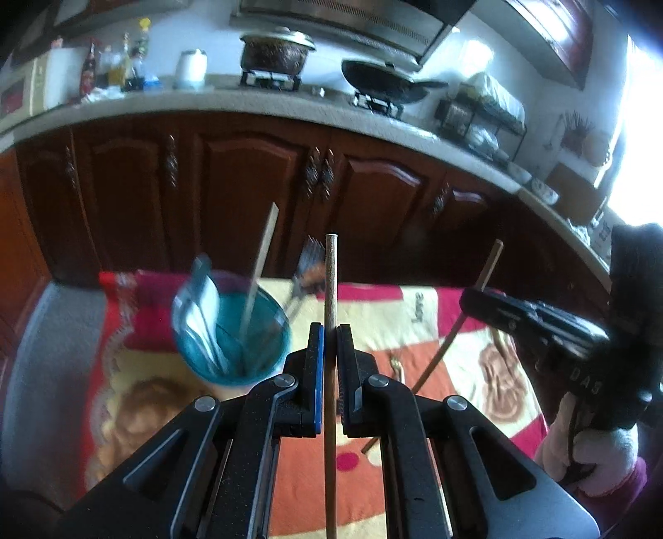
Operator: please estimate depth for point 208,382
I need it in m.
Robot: I'd estimate 0.20 metres.
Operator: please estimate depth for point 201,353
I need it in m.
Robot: I'd estimate 0.23 metres.
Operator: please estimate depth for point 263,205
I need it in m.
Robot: I'd estimate 0.71 metres.
